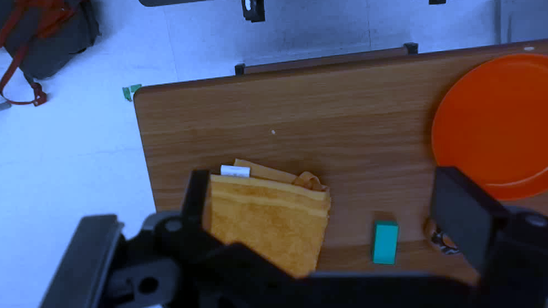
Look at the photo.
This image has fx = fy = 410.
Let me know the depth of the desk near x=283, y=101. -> roughly 21.2 inches
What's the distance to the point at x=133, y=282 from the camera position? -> roughly 4.3 inches
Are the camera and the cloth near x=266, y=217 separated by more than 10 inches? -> yep
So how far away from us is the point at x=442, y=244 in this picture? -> roughly 22.3 inches
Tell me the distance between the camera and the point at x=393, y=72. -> roughly 20.3 inches
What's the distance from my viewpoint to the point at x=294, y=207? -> roughly 22.4 inches
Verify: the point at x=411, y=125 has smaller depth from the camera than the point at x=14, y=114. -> yep
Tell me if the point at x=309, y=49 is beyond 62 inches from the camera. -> nope
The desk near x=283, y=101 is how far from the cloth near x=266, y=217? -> roughly 6.6 inches
